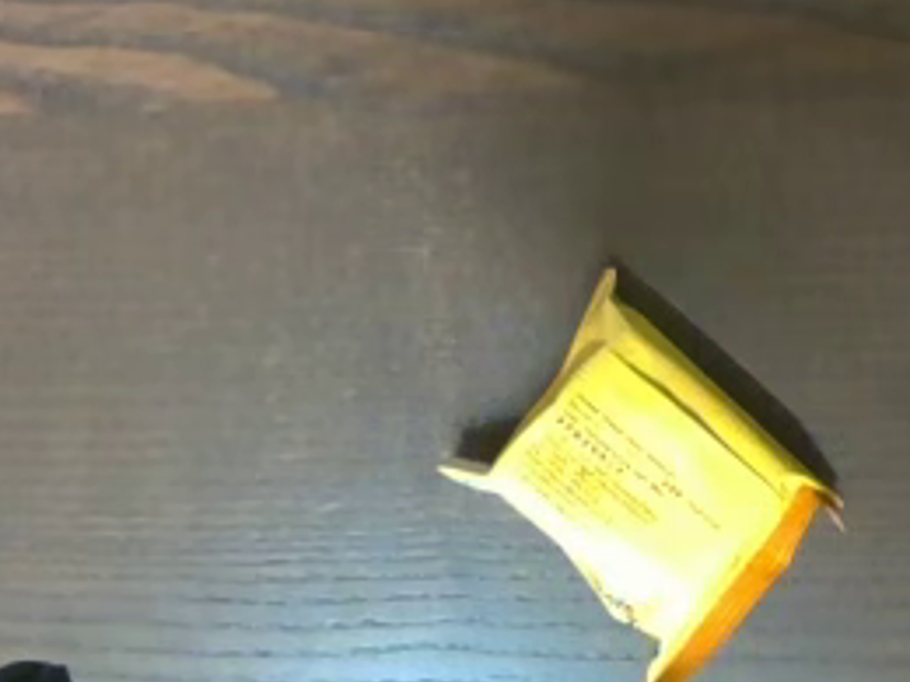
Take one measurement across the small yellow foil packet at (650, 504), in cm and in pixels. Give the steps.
Physical span ≈ 6.3 cm
Opposite edges: (543, 397), (751, 605)
Apparent span = sqrt((751 - 543)^2 + (605 - 397)^2) = 294 px
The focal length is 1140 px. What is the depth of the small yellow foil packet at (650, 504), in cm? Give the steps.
Distance = focal length * physical span / apparent span = 1140 * 6.3 / 294 = 24.4 cm
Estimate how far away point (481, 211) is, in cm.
27.3
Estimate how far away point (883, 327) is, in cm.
26.9
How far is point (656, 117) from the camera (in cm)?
27.4
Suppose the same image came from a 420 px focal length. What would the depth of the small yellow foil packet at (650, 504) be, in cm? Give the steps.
Distance = focal length * physical span / apparent span = 420 * 6.3 / 294 = 9.0 cm
